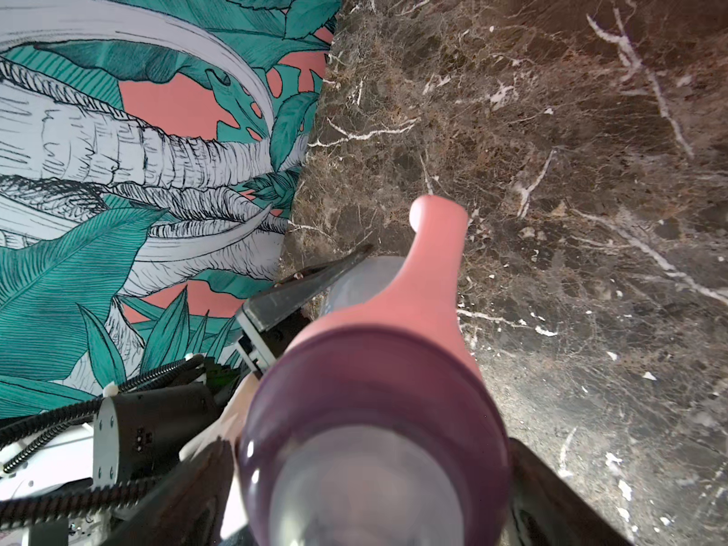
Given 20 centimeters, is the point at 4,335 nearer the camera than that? no
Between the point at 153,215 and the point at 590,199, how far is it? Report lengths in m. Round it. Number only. 0.67
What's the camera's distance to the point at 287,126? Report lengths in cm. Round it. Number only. 67
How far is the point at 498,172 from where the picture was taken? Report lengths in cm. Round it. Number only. 37
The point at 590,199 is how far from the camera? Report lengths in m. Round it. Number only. 0.31
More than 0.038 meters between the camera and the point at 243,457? yes
